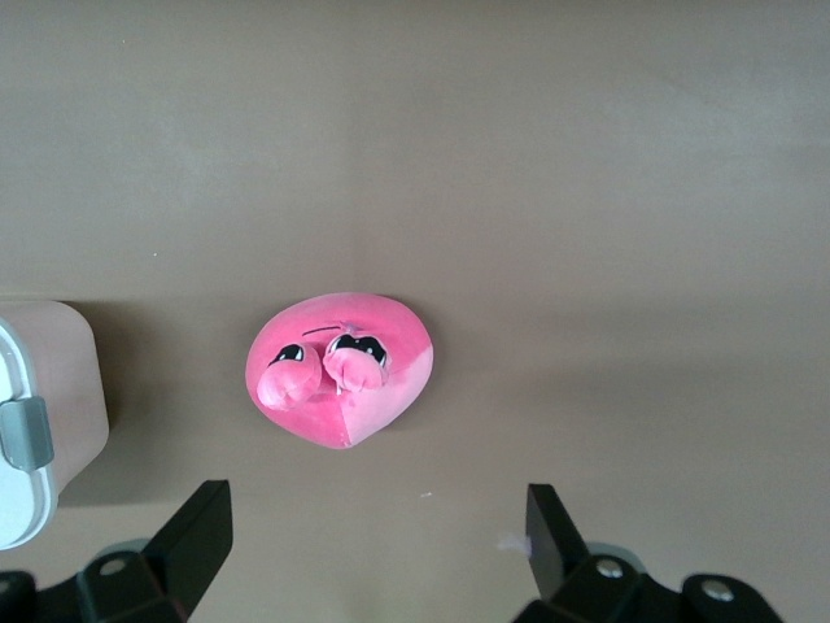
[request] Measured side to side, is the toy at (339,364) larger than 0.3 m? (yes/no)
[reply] no
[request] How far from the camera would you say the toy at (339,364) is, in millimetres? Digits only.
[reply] 402
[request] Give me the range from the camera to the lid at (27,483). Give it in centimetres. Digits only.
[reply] 44
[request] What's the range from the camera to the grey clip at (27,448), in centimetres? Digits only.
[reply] 43
